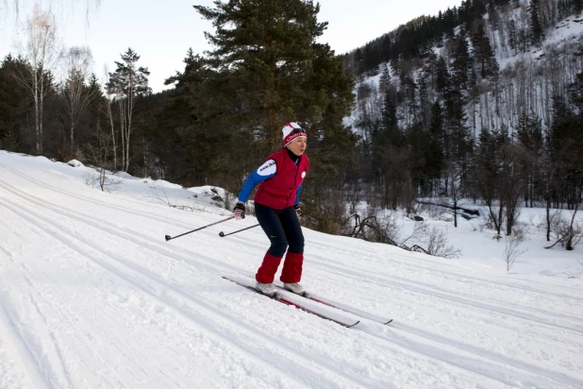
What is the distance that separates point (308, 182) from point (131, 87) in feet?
70.2

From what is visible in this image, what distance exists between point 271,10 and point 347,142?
5525 millimetres

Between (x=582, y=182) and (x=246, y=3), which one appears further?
(x=582, y=182)

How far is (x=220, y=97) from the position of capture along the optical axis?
42.0 ft

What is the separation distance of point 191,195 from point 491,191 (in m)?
26.7

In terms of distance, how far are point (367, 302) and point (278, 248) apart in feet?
3.50

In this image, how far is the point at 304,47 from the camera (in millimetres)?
12508

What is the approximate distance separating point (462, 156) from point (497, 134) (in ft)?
21.7

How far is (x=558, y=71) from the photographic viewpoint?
67.6 meters

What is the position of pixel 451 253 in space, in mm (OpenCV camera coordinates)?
(6559, 2419, 14602)

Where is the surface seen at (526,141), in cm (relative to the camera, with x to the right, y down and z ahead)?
(2697, -611, 4078)

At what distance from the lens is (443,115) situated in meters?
59.8

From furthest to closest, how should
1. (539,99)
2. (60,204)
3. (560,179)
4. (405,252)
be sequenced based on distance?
(539,99) > (560,179) > (60,204) > (405,252)

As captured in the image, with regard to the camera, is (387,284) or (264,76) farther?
(264,76)

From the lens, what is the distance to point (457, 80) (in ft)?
245

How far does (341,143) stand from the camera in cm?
1417

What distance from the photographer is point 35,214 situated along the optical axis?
25.5ft

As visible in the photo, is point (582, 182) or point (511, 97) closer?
point (582, 182)

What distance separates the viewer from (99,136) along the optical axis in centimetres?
1855

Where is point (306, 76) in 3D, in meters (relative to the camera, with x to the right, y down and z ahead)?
(0.51, -4.15, 12.48)

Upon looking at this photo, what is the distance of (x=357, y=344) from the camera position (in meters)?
2.74

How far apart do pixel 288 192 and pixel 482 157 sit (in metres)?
47.4

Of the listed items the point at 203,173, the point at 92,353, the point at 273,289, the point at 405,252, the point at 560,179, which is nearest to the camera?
the point at 92,353
